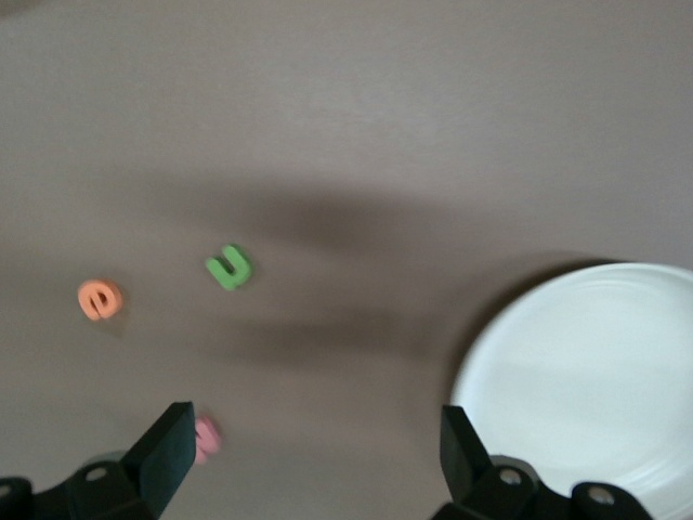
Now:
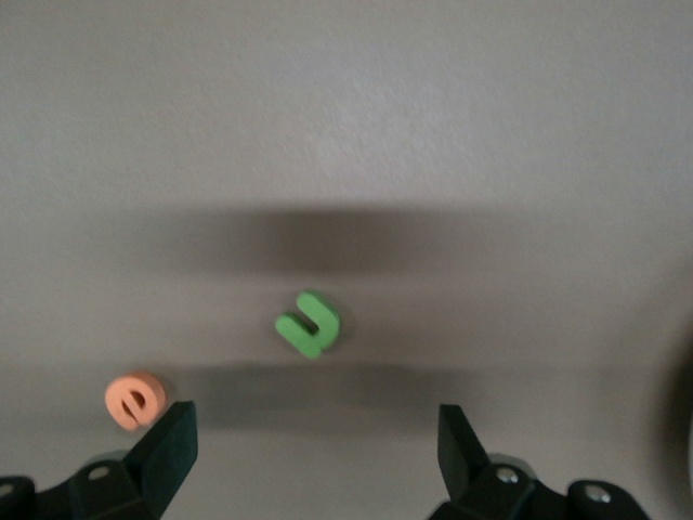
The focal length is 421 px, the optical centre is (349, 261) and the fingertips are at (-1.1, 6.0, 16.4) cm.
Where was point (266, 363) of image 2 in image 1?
[196, 288]
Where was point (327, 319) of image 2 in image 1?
[242, 266]
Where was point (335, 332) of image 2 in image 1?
[247, 275]
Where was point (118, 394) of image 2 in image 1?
[88, 293]
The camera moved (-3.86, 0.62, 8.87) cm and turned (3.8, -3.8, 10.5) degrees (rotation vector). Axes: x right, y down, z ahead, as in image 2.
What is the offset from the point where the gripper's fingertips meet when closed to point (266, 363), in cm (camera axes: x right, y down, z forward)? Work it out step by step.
Match in image 1: (196, 288)
Lens distortion: small
Without the rotation = (196, 288) rotated by (-3.8, 3.8, -10.5) degrees = (235, 340)
Parallax in x = 235 - 266 = -31 px
Pixels from centre = 235 - 349 = -114 px
Depth = (focal length * move right - pixels from centre * move ahead) / parallax = (421 * (-3.86) - (-114) * 8.87) / (-31) = (-1625.06 - (-1011.18)) / (-31) = -613.88 / (-31) = 19.8 cm
Right of the camera = (x - centre x) * depth / focal length = (266 - 349) * 19.8 / 421 = -3.9 cm
Down from the camera = (y - centre y) * depth / focal length = (363 - 261) * 19.8 / 421 = 4.8 cm
Offset = (right, down, depth) - fingertips = (-3.9, 4.8, 19.8) - (-1.1, 6.0, 16.4) = (-2.8, -1.2, 3.4) cm
Would the fingertips close on that exact spot? no
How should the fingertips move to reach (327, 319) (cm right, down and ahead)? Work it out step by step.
Match in image 1: (242, 266)
Lens distortion: small
Without the rotation = (242, 266) rotated by (-3.8, 3.8, -10.5) degrees = (276, 310)
Parallax in x = 276 - 327 = -51 px
Pixels from centre = 276 - 349 = -73 px
Depth = (focal length * move right - pixels from centre * move ahead) / parallax = (421 * (-3.86) - (-73) * 8.87) / (-51) = (-1625.06 - (-647.51)) / (-51) = -977.55 / (-51) = 19.2 cm
Right of the camera = (x - centre x) * depth / focal length = (327 - 349) * 19.2 / 421 = -1.0 cm
Down from the camera = (y - centre y) * depth / focal length = (319 - 261) * 19.2 / 421 = 2.6 cm
Offset = (right, down, depth) - fingertips = (-1.0, 2.6, 19.2) - (-1.1, 6.0, 16.4) = (0.1, -3.4, 2.8) cm
Would the fingertips close on that exact spot? no
